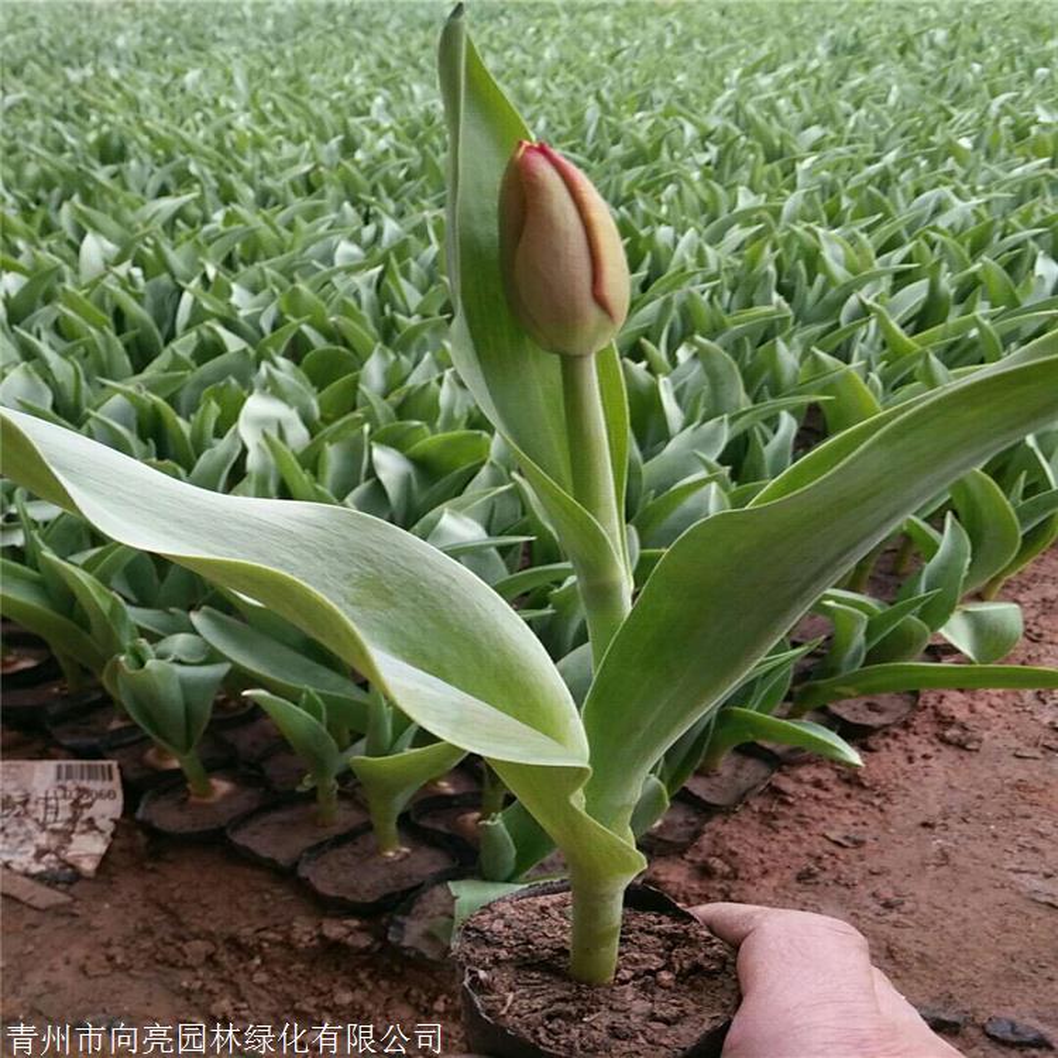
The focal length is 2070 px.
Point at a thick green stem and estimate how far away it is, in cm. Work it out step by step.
Pixel: (596, 501)
Opposite edges: (579, 357), (601, 656)
Size in the image = √((601 - 579)² + (656 - 357)²) = 300 px
Physical size ≈ 8.9 cm
Depth = focal length × physical size / size in the image = 2070 × 8.9 / 300 = 61.4 cm
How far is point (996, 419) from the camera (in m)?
0.532
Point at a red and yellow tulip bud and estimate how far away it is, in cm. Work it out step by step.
Pixel: (559, 253)
Opposite edges: (531, 143), (587, 354)
Size in the image = √((587 - 531)² + (354 - 143)²) = 218 px
Physical size ≈ 6.0 cm
Depth = focal length × physical size / size in the image = 2070 × 6.0 / 218 = 57.0 cm
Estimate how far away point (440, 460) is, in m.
1.042
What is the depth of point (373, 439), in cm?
105.1
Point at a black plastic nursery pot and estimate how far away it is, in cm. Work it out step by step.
Pixel: (377, 871)
Opposite edges: (302, 880), (464, 855)
Size in the image = √((464 - 302)² + (880 - 855)²) = 164 px
Physical size ≈ 7.3 cm
Depth = focal length × physical size / size in the image = 2070 × 7.3 / 164 = 92.1 cm
